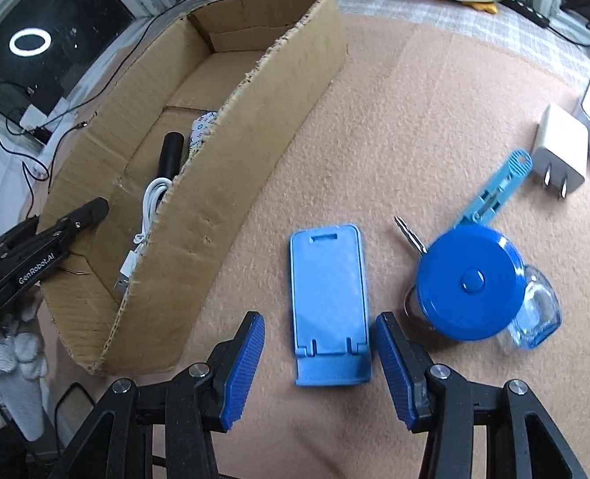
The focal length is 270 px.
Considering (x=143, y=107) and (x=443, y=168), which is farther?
(x=143, y=107)

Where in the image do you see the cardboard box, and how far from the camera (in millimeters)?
[247,126], 115 millimeters

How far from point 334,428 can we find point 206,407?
0.078 metres

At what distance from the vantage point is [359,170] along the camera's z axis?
0.477 feet

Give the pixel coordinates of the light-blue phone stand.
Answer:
(330, 295)

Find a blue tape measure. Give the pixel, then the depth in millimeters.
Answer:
[468,282], 93 millimeters

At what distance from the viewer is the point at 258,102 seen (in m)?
0.112

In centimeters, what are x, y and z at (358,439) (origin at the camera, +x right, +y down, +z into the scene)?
(2.9, 9.9, 10.6)

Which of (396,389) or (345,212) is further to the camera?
(345,212)

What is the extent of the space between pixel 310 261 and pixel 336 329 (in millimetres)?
35

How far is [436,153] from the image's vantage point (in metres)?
0.134

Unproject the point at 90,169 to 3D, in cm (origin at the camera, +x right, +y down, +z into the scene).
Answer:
(-18.2, -6.3, 18.6)

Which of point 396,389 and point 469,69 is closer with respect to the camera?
point 396,389

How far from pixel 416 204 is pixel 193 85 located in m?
0.221

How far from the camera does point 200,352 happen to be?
14.5 cm

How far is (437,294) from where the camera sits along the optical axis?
99 millimetres

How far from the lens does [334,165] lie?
151 millimetres

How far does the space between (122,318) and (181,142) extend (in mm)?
140

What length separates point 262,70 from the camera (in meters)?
0.102

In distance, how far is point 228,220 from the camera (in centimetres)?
13.7
